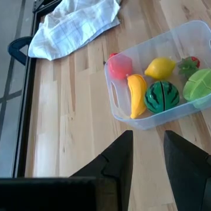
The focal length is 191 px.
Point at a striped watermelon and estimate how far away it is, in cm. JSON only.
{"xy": [161, 97], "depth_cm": 32.7}
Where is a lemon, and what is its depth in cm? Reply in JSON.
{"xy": [160, 68], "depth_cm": 35.8}
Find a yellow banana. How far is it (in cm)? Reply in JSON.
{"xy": [136, 97], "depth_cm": 35.2}
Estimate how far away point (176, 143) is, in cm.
8.8
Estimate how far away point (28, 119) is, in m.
0.488
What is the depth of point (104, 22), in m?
0.522
